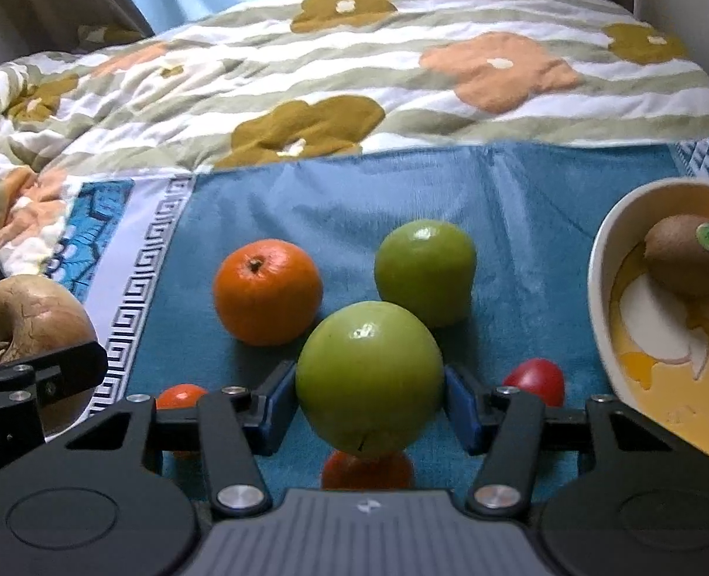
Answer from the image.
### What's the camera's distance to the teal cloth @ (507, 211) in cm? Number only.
26.0

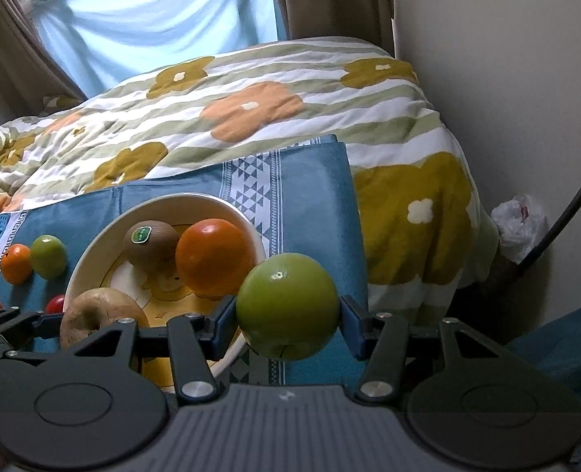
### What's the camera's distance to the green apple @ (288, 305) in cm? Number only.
11.5

